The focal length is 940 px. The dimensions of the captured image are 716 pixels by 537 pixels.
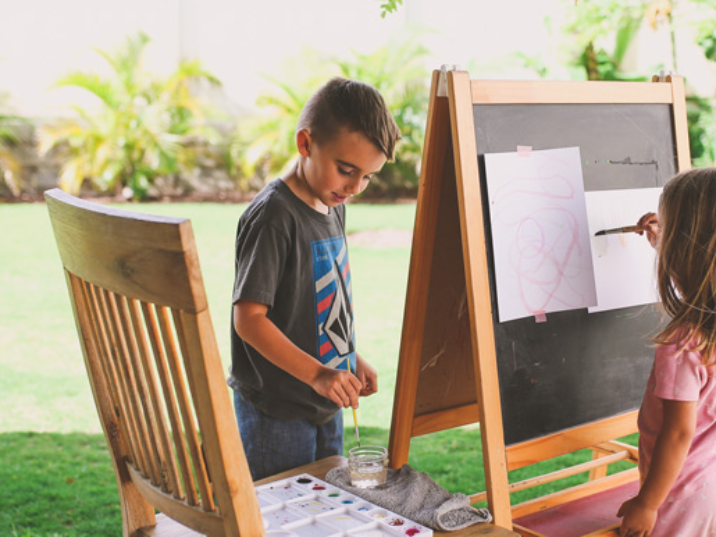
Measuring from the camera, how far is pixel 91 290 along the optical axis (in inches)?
60.5

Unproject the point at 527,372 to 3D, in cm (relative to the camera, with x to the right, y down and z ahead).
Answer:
(39, 24, 214)

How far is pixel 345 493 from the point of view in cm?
185

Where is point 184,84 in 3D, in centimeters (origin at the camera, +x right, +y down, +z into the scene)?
(-226, -240, 1247)

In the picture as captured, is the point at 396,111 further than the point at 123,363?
Yes

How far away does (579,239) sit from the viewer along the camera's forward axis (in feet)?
7.34

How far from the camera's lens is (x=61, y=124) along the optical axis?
39.4 feet

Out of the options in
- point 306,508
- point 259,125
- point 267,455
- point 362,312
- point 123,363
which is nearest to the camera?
point 123,363

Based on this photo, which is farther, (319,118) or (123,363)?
(319,118)

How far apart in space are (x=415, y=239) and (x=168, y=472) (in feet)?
2.64

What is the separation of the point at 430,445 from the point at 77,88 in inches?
352

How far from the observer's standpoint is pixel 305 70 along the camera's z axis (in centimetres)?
1232

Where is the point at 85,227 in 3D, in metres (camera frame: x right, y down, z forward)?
(-0.40, -0.06, 1.40)

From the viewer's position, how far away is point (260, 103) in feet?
40.0

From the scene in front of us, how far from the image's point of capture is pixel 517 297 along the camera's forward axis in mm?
2109

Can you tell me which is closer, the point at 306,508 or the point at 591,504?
the point at 306,508

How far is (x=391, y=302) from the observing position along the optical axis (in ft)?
23.7

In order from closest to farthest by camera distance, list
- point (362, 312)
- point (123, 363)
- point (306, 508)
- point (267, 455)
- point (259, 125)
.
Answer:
point (123, 363) < point (306, 508) < point (267, 455) < point (362, 312) < point (259, 125)

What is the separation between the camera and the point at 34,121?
12.3m

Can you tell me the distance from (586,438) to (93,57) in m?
11.7

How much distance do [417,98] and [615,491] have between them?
10.3m

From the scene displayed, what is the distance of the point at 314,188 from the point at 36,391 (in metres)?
3.81

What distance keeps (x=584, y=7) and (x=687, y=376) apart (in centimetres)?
617
